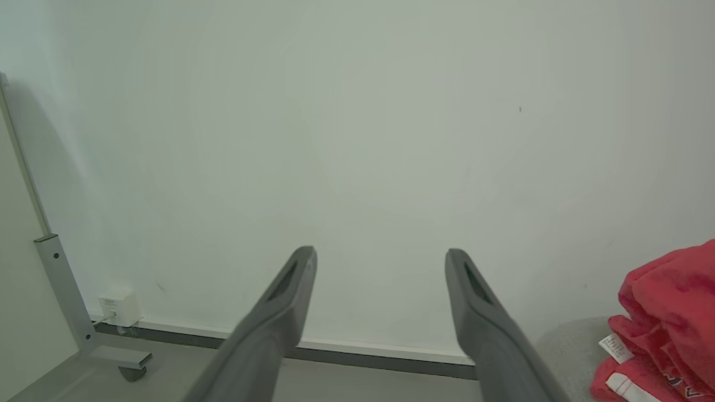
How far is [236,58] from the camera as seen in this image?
675 mm

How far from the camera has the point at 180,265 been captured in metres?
0.860

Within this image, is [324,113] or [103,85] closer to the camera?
[324,113]

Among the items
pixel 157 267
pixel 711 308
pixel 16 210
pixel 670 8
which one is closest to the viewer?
pixel 711 308

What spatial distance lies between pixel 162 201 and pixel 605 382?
2.945 ft

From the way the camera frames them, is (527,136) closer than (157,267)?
Yes

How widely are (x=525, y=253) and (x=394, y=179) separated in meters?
0.293

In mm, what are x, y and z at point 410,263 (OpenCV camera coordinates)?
(112, 132, 680)

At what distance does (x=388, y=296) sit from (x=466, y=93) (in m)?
0.437

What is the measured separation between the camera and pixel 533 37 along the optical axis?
52.3 cm

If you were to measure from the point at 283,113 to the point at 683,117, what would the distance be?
691 millimetres

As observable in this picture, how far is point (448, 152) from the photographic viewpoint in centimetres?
60.4

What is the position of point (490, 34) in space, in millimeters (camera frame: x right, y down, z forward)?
(215, -268, 540)

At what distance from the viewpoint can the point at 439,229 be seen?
25.37 inches

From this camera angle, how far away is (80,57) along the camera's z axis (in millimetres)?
775

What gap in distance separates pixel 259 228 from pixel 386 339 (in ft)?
1.277

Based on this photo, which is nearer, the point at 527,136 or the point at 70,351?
the point at 527,136

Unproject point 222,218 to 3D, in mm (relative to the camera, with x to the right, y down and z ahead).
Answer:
(-310, 42, 784)

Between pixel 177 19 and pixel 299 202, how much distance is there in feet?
1.358

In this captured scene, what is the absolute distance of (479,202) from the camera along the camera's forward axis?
61.0cm

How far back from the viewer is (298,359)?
83.0cm

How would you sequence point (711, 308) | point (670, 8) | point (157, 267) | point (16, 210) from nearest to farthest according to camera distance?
point (711, 308) → point (670, 8) → point (16, 210) → point (157, 267)

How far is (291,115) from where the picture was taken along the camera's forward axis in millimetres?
672
